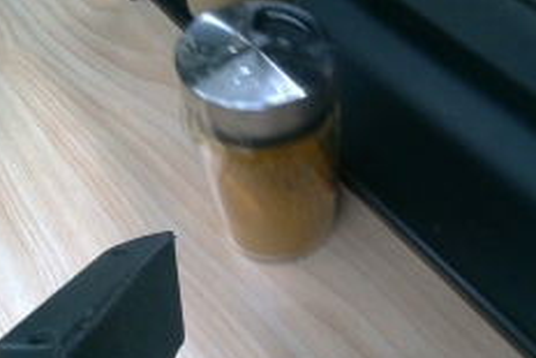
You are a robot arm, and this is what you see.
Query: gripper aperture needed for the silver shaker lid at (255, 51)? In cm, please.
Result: My estimate is 5.2 centimetres.
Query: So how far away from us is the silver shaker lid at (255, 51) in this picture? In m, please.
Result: Maybe 0.173 metres.
